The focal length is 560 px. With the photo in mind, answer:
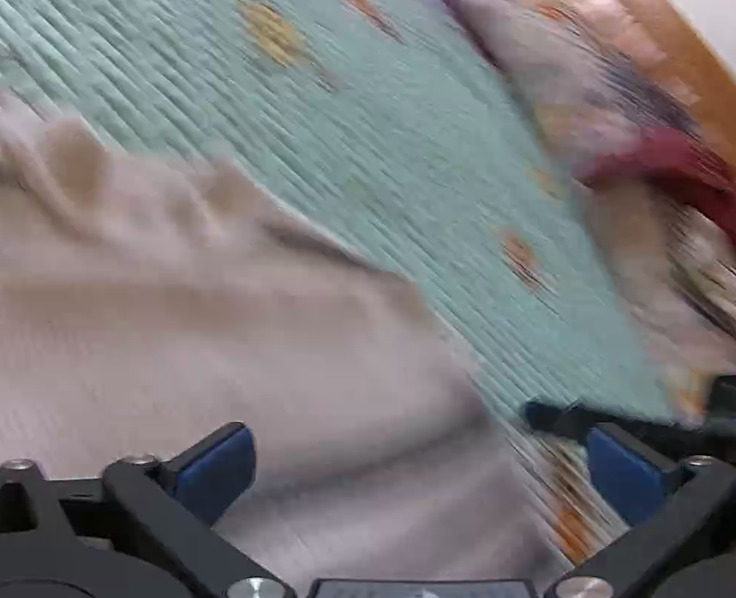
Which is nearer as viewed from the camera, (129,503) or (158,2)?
(129,503)

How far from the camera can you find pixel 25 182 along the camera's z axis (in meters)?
0.189

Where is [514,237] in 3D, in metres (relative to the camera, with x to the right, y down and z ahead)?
(0.168, -0.071, 0.624)

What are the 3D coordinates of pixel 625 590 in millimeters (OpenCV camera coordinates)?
(31, 37, 57)

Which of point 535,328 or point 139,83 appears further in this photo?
point 535,328

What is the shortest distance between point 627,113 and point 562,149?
17.3cm

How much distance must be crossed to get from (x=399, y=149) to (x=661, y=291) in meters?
0.613

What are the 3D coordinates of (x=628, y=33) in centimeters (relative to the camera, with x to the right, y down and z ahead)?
(81.4, -85.3, 148.3)

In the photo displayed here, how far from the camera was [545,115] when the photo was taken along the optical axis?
105.5 cm

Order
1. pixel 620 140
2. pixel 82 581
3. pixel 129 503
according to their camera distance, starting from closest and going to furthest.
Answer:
pixel 82 581
pixel 129 503
pixel 620 140

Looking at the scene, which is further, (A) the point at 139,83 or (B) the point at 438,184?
(B) the point at 438,184

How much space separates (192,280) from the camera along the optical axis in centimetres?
22.9

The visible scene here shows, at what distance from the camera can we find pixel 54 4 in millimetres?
270

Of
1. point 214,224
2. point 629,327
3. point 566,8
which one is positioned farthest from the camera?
point 566,8

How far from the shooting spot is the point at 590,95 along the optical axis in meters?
1.026

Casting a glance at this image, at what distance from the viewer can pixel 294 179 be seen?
1.192ft

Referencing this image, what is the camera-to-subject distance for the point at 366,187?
43.2 cm

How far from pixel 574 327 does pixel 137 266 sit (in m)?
0.524

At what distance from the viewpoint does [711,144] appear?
129.4 centimetres

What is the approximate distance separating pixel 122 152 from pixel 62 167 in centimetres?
4.7

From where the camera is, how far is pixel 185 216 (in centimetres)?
25.3

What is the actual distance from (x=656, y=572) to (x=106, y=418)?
16.3 cm

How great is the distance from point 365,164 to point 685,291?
707mm
